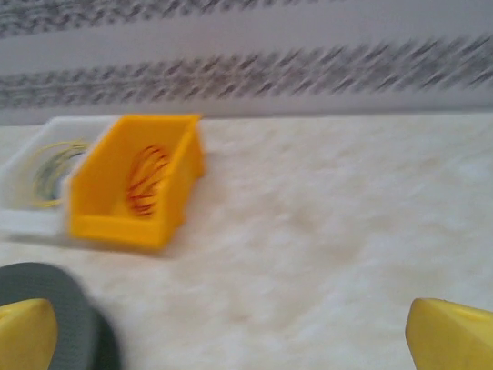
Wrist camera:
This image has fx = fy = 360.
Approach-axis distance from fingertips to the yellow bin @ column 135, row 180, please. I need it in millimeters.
367 mm
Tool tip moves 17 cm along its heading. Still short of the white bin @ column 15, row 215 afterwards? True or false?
True
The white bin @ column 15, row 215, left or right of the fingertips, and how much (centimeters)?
Left by 26.2 cm
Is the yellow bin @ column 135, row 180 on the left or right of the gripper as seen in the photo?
Left
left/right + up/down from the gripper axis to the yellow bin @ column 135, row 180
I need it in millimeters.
Left by 126 mm, then down by 135 mm
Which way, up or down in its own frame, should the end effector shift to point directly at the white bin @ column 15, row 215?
Down
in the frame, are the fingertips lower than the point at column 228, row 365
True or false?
False
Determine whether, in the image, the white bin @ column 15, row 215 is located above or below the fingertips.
Above
